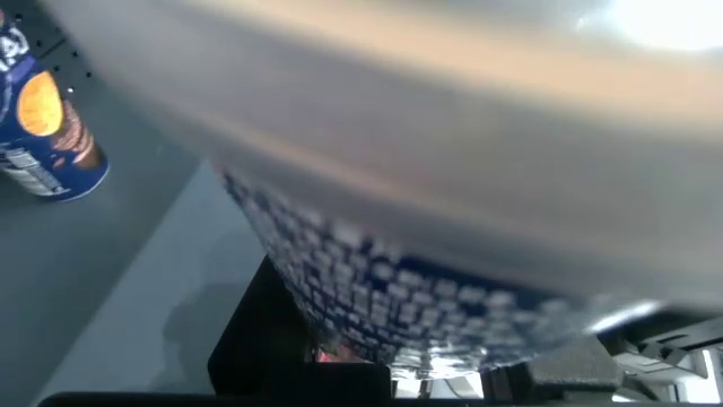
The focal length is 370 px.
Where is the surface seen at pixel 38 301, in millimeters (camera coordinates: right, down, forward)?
(-223, 64, 253)

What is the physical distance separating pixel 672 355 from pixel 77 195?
53.2 cm

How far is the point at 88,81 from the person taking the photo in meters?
0.371

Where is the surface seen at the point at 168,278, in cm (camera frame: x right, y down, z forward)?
(-14.5, 5.3, 27.7)

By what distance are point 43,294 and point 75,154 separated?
0.108 metres

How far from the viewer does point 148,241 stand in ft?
0.957

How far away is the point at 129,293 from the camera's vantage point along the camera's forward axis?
0.266 m

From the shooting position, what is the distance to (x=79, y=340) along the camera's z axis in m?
0.243

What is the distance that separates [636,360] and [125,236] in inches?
18.00

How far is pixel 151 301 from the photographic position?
265 millimetres

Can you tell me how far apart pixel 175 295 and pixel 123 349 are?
0.150 ft

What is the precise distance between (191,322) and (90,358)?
0.062 metres

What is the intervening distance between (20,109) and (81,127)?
52 mm

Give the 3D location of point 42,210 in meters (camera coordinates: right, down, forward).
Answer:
(-0.257, 0.002, 0.295)

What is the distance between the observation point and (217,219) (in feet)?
1.033

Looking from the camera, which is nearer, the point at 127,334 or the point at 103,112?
the point at 127,334

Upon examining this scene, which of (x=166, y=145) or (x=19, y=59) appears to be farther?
(x=166, y=145)

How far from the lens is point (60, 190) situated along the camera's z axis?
295 millimetres

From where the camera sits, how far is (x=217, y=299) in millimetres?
275

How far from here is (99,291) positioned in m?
0.264
